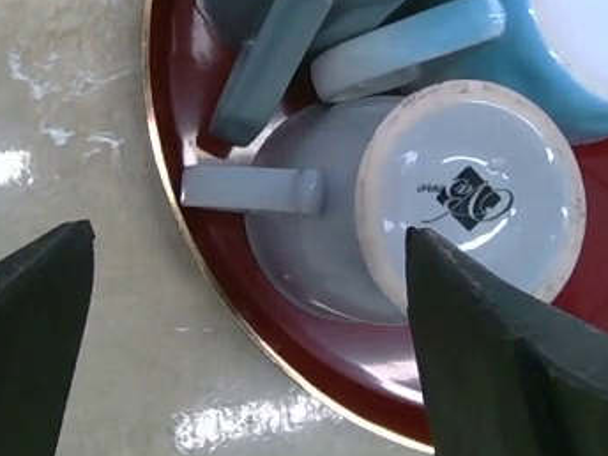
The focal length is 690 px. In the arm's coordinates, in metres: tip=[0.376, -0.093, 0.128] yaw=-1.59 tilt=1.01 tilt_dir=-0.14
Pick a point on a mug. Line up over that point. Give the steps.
Mug: pixel (460, 158)
Going straight down, the gripper lands at: (207, 240)
Error right in the image ~ 0.061 m
Error up in the image ~ 0.022 m
Image right, in the arm's axes = (cos(yaw), sin(yaw)) = (cos(-1.59), sin(-1.59)) = (-0.019, -1.000)
Image up, in the arm's axes = (-sin(yaw), cos(yaw)) = (1.000, -0.019)
Move = error right * image right + error up * image up = 0.061 * (-0.019, -1.000) + 0.022 * (1.000, -0.019) = (0.021, -0.061) m
Goal = tip + move = (0.376, -0.093) + (0.021, -0.061) = (0.397, -0.154) m
Distance to move = sqrt(0.021**2 + (-0.061)**2) = 0.065 m
Lined up before moving (within 0.02 m)? 0.065 >= 0.02, so no
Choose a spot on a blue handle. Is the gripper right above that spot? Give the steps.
Blue handle: pixel (377, 60)
Going straight down, the gripper lands at: (207, 240)
Error right in the image ~ 0.049 m
Error up in the image ~ 0.057 m
Image right, in the arm's axes = (cos(yaw), sin(yaw)) = (cos(-1.59), sin(-1.59)) = (-0.019, -1.000)
Image up, in the arm's axes = (-sin(yaw), cos(yaw)) = (1.000, -0.019)
Move = error right * image right + error up * image up = 0.049 * (-0.019, -1.000) + 0.057 * (1.000, -0.019) = (0.056, -0.050) m
Goal = tip + move = (0.376, -0.093) + (0.056, -0.050) = (0.432, -0.143) m
Distance to move = sqrt(0.056**2 + (-0.050)**2) = 0.075 m
Lined up (within 0.02 m)? 0.075 >= 0.02, so no
